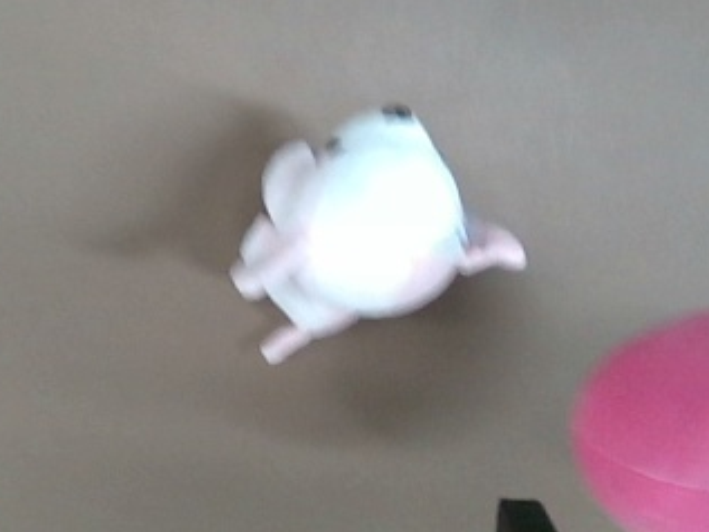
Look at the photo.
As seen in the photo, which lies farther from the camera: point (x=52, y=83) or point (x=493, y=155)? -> Depth comparison of point (x=52, y=83) and point (x=493, y=155): the farther is point (x=493, y=155).
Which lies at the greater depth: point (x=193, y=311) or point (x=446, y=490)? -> Out of point (x=193, y=311) and point (x=446, y=490), the one further from the camera is point (x=446, y=490).
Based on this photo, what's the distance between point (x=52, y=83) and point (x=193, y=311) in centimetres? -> In the real scene, point (x=52, y=83) and point (x=193, y=311) are separated by 17.7 cm, point to point.
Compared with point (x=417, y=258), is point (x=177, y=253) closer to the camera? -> no
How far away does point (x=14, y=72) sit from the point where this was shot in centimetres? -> Measured from the camera, point (x=14, y=72) is 51.6 cm away.
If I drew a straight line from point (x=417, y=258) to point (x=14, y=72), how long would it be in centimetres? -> Measured point to point, point (x=417, y=258) and point (x=14, y=72) are 27.5 cm apart.
